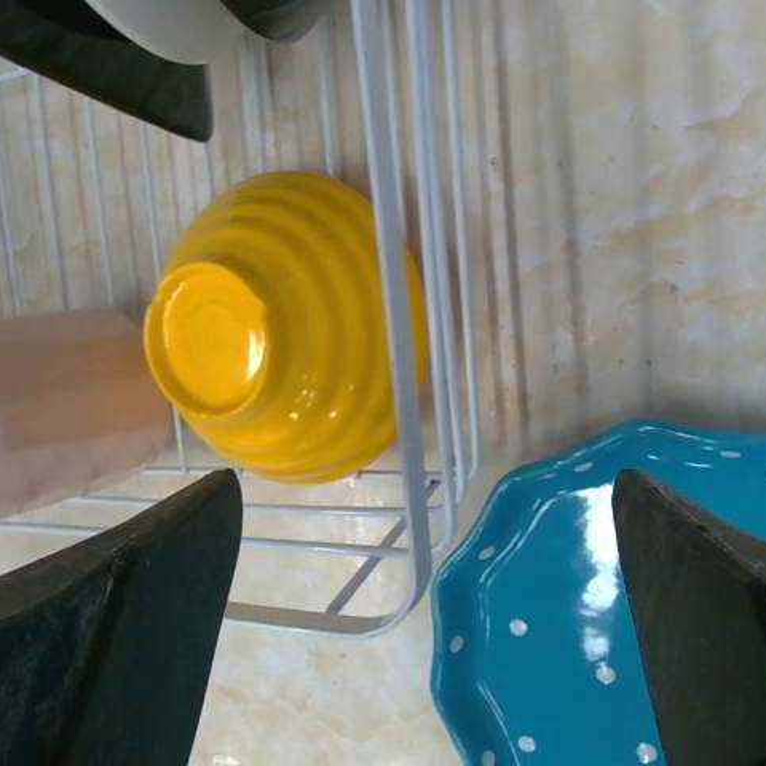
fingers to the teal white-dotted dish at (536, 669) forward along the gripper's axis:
0.012 meters
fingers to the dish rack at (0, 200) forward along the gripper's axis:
0.236 meters
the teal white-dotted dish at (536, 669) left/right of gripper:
right
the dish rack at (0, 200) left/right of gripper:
left
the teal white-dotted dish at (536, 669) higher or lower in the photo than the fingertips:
lower
